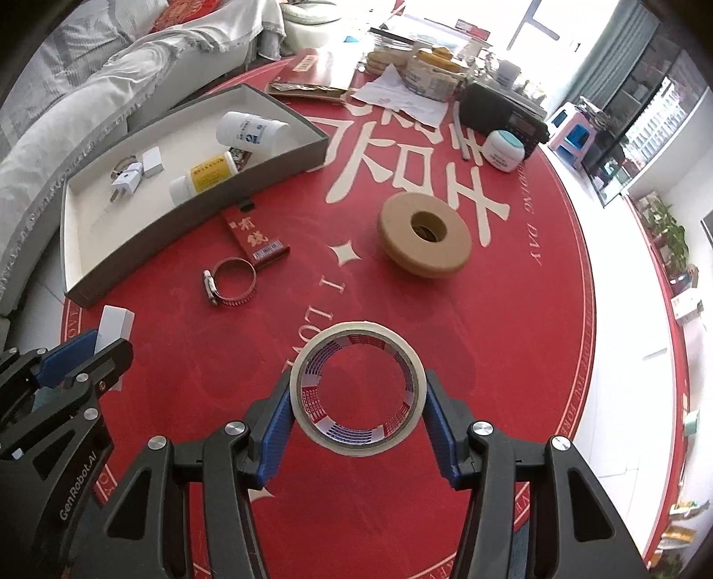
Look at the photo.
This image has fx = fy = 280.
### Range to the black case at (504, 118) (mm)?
336 millimetres

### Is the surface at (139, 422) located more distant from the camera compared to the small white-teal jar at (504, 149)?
no

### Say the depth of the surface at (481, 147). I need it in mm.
360 millimetres

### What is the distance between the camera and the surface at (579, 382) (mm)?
225 millimetres

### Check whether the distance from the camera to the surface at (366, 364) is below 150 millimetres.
no

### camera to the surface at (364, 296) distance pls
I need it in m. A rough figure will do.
0.21 metres

